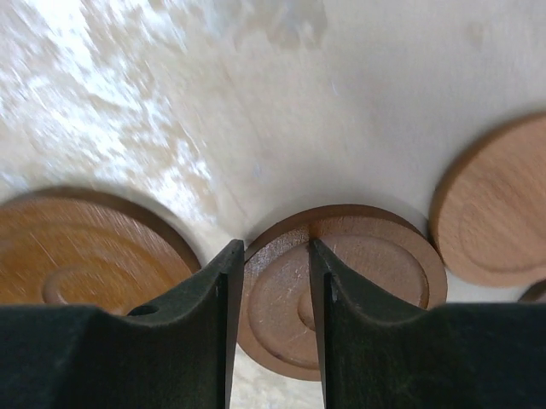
**Question:** For the log: distance between the spot at (385, 224) and the spot at (438, 104)?
A: 1.2in
B: 3.9in
C: 2.1in
**Answer:** C: 2.1in

**Question:** between the spot at (133, 67) and the spot at (266, 293) which is further from camera
A: the spot at (266, 293)
B: the spot at (133, 67)
**Answer:** A: the spot at (266, 293)

**Question:** Tell me the distance from the viewpoint to the spot at (424, 55).
A: 4.9in
B: 1.1in
C: 2.3in
**Answer:** A: 4.9in

**Question:** Estimate the camera's range to the spot at (385, 224).
A: 13.4in
B: 3.9in
C: 8.9in
D: 5.8in
**Answer:** D: 5.8in

